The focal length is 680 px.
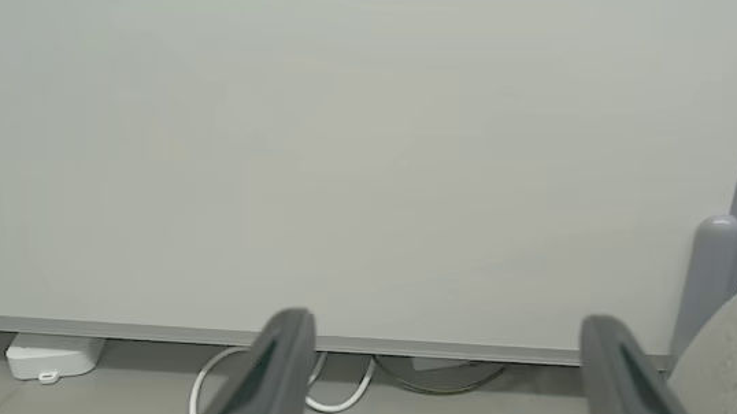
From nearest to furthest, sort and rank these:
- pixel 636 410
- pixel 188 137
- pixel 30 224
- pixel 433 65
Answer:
pixel 636 410 < pixel 433 65 < pixel 188 137 < pixel 30 224

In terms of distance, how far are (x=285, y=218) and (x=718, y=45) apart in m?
0.41

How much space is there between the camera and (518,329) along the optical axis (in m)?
0.67

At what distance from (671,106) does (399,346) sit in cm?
35.9

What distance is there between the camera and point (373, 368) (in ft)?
2.51

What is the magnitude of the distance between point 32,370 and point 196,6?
0.48m

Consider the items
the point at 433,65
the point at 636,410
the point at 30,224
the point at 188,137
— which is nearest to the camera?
the point at 636,410

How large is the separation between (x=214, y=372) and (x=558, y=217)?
0.44m

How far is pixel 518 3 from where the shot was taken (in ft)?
1.78

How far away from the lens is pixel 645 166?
0.57m

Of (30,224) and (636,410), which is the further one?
(30,224)

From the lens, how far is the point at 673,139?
560 millimetres

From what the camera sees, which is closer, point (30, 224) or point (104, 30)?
point (104, 30)

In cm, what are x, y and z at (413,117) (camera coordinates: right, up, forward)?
(3.9, 7.6, 60.0)

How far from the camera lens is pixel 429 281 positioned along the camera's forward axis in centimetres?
66.7

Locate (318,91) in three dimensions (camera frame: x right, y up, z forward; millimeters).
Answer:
(-42, 97, 606)

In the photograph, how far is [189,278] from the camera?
0.72 meters

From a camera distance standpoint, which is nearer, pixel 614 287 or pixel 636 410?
pixel 636 410

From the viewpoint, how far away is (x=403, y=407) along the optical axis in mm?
725

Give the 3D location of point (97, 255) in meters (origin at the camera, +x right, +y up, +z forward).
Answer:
(-0.278, -0.053, 0.730)

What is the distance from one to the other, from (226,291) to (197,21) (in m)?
0.27

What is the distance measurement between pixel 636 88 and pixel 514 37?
10.9cm

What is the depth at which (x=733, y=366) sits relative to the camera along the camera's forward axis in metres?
0.29
